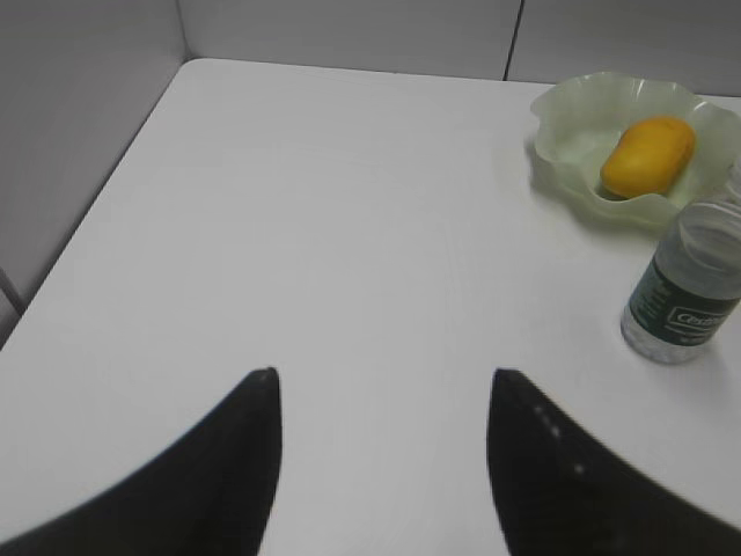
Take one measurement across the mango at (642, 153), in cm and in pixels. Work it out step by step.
True span ≈ 6.3 cm
Opposite edges: (619, 139), (678, 176)
Span in pixels = sqrt((678 - 619)^2 + (176 - 139)^2) = 70 px
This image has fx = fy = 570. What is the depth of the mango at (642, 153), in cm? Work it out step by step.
Depth = focal length * true span / span in pixels = 570 * 6.3 / 70 = 51.3 cm
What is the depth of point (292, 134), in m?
0.610
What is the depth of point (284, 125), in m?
0.621
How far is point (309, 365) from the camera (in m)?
0.412
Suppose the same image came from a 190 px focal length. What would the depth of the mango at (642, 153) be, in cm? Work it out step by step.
Depth = focal length * true span / span in pixels = 190 * 6.3 / 70 = 17.1 cm
